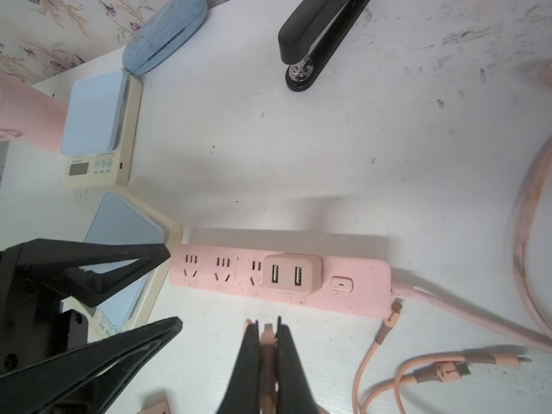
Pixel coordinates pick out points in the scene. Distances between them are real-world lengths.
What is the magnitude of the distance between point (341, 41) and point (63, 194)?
1.638ft

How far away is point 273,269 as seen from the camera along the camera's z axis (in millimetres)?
181

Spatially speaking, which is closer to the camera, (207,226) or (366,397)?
(366,397)

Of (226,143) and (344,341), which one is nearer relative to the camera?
(344,341)

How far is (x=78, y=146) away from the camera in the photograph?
354 mm

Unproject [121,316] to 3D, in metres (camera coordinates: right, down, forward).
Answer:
(-0.184, 0.121, 0.269)

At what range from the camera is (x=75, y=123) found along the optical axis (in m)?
0.363

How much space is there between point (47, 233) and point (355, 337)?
0.518 m

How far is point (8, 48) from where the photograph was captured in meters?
0.444

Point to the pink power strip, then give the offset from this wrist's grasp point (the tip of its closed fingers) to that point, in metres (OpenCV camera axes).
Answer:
(357, 283), offset (0.072, 0.010, 0.105)

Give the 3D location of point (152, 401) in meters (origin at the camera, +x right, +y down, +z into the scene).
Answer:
(-0.151, 0.220, 0.277)

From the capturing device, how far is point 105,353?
4.55 inches

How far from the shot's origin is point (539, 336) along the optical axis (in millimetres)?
181

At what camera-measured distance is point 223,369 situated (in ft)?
0.836

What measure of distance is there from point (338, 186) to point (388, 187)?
0.047 meters

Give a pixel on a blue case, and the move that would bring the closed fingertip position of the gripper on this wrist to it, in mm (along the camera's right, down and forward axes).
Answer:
(164, 38), offset (-164, -283, 241)

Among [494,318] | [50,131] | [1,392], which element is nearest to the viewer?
[1,392]

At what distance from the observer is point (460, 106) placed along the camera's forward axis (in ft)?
0.730

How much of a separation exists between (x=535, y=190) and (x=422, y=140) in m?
0.089
